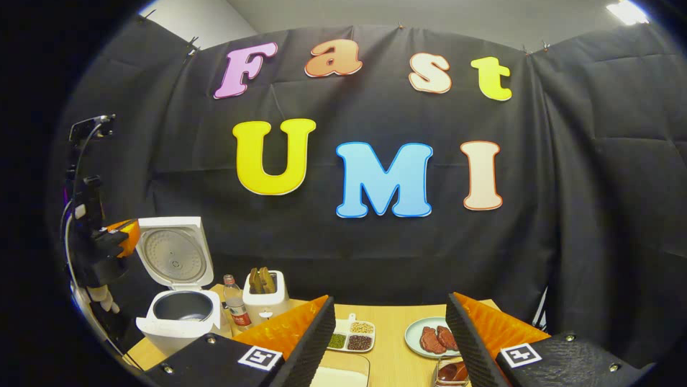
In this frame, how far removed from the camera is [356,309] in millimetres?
707

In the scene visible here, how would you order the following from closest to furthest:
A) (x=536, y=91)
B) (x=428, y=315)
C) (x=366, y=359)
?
(x=366, y=359)
(x=428, y=315)
(x=536, y=91)

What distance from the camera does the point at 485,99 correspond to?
0.798m

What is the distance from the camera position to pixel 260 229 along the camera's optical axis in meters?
0.844

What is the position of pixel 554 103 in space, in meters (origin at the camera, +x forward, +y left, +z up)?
(0.664, -0.954, 0.516)

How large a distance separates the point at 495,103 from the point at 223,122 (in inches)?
45.80

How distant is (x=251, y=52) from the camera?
82.4 cm

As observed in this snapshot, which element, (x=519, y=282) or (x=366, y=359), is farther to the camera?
(x=519, y=282)

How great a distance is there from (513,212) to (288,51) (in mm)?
1275

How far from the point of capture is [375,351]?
48.4 cm

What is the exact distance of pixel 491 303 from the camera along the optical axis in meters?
0.625

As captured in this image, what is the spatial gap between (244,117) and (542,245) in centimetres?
137.1

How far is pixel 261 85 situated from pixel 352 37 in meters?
0.480

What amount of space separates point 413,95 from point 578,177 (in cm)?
78.3

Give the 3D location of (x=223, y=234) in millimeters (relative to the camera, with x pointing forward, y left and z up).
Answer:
(837, 496, -177)

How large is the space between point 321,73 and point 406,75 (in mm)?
352

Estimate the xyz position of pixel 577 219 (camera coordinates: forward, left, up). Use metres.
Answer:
(0.529, -0.864, -0.103)

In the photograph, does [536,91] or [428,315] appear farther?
[536,91]

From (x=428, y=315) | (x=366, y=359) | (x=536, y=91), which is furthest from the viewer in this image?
(x=536, y=91)

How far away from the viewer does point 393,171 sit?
81.8 cm

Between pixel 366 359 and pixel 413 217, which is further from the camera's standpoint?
pixel 413 217

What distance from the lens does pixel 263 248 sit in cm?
84.5

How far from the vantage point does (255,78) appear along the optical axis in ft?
2.758
